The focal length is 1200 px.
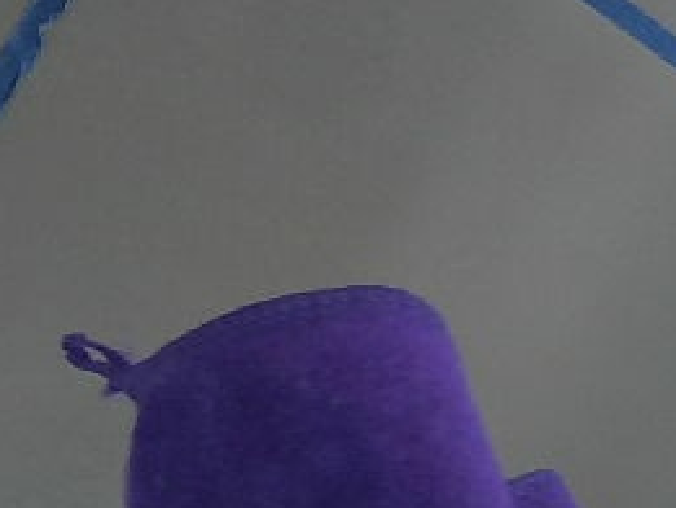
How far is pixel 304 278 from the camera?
421mm

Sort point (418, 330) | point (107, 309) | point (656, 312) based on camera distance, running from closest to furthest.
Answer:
point (418, 330) < point (107, 309) < point (656, 312)

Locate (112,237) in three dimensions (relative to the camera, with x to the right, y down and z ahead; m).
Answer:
(-0.071, -0.006, 0.389)

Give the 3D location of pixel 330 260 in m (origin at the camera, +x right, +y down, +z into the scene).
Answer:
(-0.002, 0.002, 0.423)

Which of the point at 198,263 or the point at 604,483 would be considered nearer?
the point at 198,263

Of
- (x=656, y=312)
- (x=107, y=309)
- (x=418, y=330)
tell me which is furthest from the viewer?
(x=656, y=312)

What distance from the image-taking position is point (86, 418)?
41.1 centimetres

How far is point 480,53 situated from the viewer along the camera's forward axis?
413mm

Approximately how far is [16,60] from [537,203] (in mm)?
193

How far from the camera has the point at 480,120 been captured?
42.4 centimetres

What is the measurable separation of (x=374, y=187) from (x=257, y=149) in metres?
0.05

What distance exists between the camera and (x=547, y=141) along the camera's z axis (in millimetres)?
438

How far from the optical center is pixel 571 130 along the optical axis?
44.0cm

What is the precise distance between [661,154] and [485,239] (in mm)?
80

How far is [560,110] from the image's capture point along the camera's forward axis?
43.4 cm

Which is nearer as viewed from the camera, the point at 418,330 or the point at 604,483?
the point at 418,330

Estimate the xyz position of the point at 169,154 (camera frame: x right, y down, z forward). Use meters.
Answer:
(-0.053, -0.032, 0.386)

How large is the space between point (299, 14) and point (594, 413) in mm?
217

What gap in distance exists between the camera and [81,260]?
38.9 cm

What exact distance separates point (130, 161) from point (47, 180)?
25 millimetres

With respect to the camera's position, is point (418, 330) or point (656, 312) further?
point (656, 312)

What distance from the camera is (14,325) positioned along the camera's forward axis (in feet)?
1.27

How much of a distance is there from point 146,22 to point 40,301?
0.09 meters
